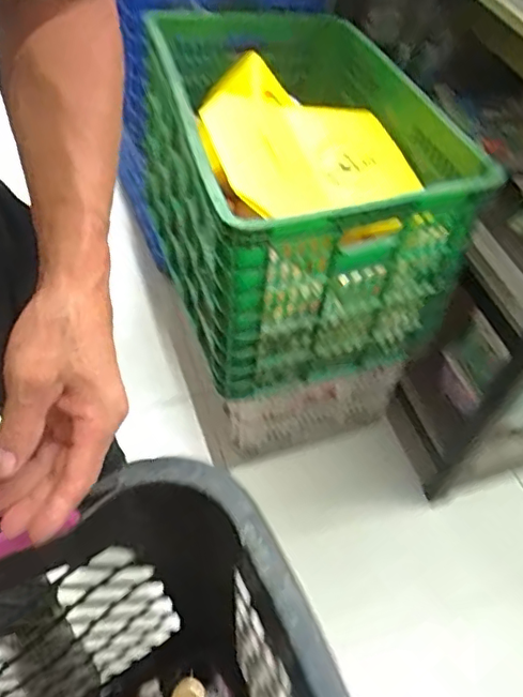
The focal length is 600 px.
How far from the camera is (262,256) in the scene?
29.73 inches

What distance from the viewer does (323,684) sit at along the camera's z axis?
1.086ft

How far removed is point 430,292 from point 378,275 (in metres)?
0.13

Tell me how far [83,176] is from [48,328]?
97 millimetres

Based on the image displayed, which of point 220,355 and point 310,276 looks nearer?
point 310,276

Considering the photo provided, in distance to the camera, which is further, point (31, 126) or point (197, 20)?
point (197, 20)

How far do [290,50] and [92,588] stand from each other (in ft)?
3.32

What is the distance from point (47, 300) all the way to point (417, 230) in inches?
25.37

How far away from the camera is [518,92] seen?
1.04 meters

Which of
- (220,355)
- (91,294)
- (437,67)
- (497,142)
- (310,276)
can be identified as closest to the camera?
(91,294)

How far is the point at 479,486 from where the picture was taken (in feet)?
4.11

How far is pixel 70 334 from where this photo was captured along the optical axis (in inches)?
12.84

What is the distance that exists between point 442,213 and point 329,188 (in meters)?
0.18

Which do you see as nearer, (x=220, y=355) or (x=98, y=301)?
(x=98, y=301)

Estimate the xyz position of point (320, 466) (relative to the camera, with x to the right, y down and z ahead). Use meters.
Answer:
(0.139, 0.278, 1.406)

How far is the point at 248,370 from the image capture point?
92.0 cm

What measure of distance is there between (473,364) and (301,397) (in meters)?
0.33

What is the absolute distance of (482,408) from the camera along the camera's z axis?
1.13 metres

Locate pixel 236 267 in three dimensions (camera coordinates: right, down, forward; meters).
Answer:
(-0.031, -0.103, 0.760)

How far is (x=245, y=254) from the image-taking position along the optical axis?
756 mm

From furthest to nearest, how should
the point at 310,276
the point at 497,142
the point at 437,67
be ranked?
the point at 437,67 → the point at 497,142 → the point at 310,276

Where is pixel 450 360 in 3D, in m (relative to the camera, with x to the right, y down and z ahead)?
(0.366, 0.023, 1.145)

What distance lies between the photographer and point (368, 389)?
1.24m
